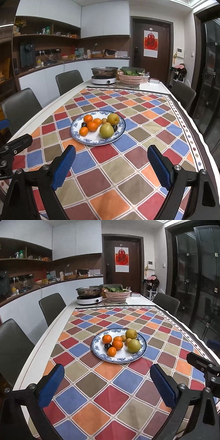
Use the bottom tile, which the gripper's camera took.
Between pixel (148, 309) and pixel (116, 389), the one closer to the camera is pixel (116, 389).
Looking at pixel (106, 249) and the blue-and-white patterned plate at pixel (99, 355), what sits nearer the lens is the blue-and-white patterned plate at pixel (99, 355).
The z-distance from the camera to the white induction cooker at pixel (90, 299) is 87.0 centimeters.
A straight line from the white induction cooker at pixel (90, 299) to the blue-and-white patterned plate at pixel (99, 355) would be 64.2 centimeters long.
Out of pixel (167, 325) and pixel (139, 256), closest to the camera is pixel (167, 325).
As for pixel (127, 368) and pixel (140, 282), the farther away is pixel (140, 282).
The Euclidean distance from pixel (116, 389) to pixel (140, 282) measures 255.9 centimeters.
